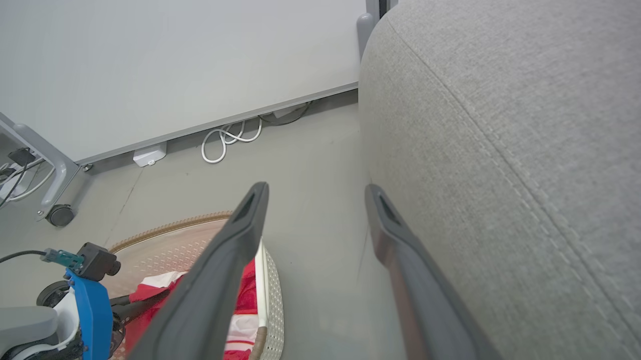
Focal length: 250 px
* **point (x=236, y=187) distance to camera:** 63.4 cm.
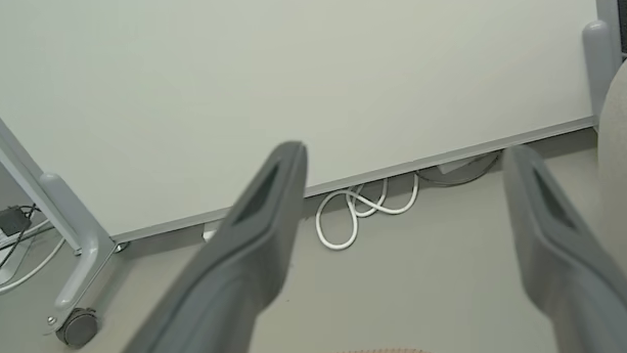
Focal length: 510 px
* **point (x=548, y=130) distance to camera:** 78.0 cm.
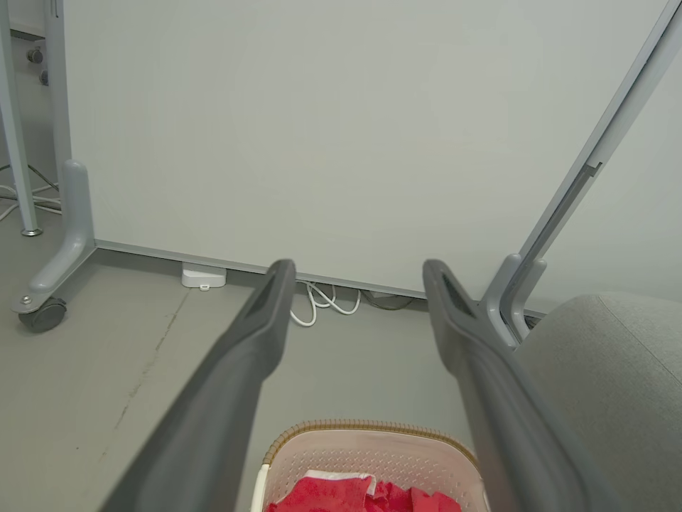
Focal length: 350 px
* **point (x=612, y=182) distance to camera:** 73.4 cm.
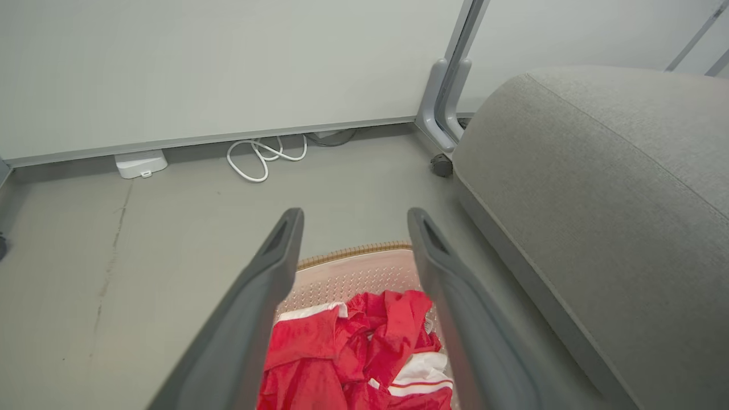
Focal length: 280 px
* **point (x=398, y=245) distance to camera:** 39.6 cm.
